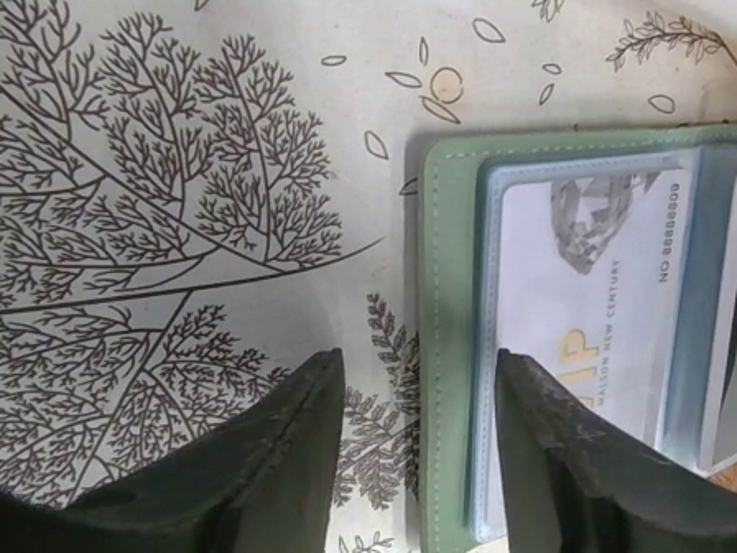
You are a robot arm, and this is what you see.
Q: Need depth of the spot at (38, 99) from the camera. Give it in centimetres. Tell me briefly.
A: Measured from the camera, the spot at (38, 99) is 11.9 cm away.
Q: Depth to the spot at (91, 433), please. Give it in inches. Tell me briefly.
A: The spot at (91, 433) sits 5.5 in from the camera.
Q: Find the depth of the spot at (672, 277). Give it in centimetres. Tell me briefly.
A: The z-distance from the camera to the spot at (672, 277) is 17.2 cm.
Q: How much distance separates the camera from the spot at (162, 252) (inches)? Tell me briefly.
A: In this image, the depth of the spot at (162, 252) is roughly 5.3 in.
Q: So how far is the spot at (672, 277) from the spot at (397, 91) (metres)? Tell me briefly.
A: The estimated distance from the spot at (397, 91) to the spot at (672, 277) is 0.086 m.
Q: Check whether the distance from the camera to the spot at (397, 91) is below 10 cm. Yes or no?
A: No
